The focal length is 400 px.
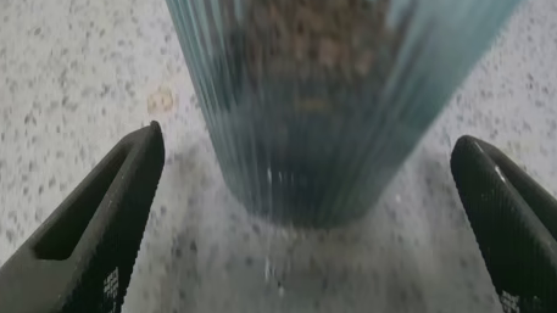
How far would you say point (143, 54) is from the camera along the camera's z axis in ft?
0.642

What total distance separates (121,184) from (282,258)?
0.069m

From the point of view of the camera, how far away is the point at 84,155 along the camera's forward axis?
162 millimetres

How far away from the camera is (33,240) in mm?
77

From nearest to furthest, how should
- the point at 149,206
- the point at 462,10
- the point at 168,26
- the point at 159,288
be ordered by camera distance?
the point at 462,10 < the point at 149,206 < the point at 159,288 < the point at 168,26

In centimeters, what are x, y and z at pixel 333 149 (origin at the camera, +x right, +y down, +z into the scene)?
(1.3, -0.2, 9.6)

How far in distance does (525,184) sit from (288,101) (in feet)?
0.211

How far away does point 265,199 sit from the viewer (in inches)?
5.25

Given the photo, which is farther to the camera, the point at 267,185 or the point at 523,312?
the point at 267,185

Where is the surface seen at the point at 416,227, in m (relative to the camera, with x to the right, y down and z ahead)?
(0.052, 0.027, 0.150)

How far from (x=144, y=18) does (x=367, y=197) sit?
15.4 cm

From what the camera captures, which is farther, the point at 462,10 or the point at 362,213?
the point at 362,213

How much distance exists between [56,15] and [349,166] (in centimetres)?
19.0

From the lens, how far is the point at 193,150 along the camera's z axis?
0.165 meters

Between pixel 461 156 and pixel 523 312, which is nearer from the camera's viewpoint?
pixel 523 312

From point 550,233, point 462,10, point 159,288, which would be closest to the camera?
point 462,10

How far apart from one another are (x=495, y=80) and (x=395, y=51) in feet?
0.502

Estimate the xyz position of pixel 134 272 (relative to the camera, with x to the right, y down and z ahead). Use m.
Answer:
(-0.050, 0.040, 0.137)

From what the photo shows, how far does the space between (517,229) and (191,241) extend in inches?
4.02

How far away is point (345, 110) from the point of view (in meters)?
0.082

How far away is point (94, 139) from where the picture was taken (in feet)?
0.545

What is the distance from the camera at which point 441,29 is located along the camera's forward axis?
0.214 feet

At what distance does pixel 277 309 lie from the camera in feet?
0.431
